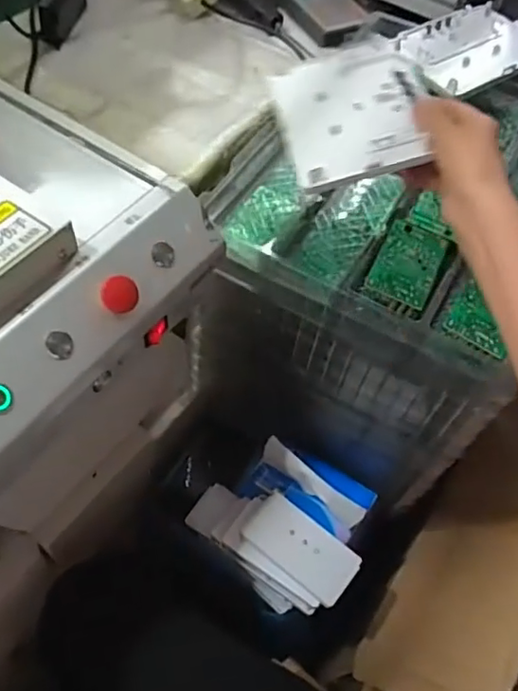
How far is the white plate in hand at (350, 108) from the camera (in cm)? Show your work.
Edge pixels: (279, 129), (430, 89)
Real span ≈ 14.7 cm
Apparent span = √((430 − 279)² + (129 − 89)²) = 156 px
Focal length ≈ 580 px
Distance from the camera = focal length × real span / apparent span = 580 × 14.7 / 156 = 54.7 cm
